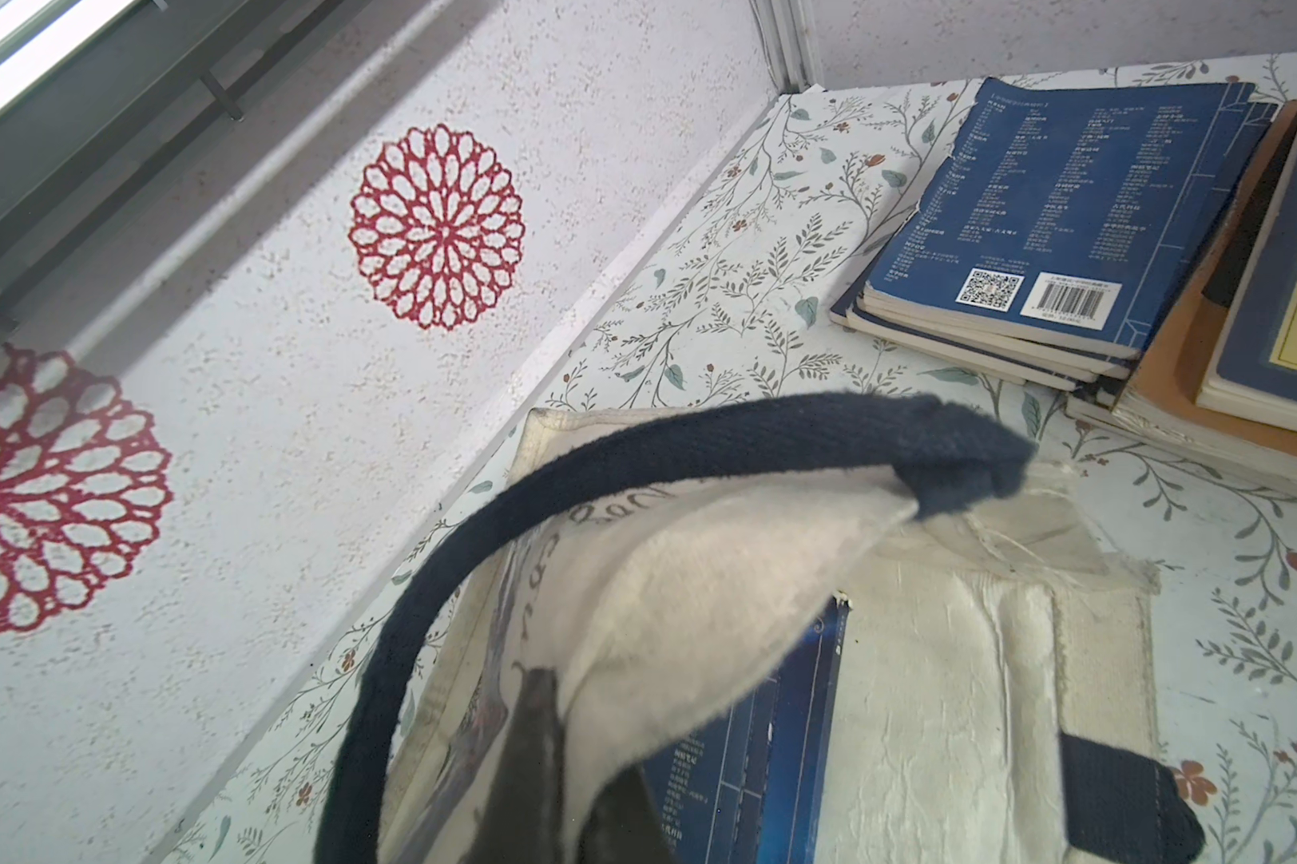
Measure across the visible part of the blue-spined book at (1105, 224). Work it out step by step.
Physical size ≈ 15.0 cm
Endpoints: (955, 140), (1188, 270)
Size in the image = sqrt((1188 - 955)^2 + (270 - 140)^2) = 267 px
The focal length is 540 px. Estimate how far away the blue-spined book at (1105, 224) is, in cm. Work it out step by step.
Depth = focal length * physical size / size in the image = 540 * 15.0 / 267 = 30.3 cm
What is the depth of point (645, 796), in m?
0.066
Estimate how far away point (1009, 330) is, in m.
0.290
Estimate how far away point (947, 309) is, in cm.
30.8
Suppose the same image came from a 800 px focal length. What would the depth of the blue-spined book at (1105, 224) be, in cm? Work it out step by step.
Depth = focal length * physical size / size in the image = 800 * 15.0 / 267 = 44.9 cm
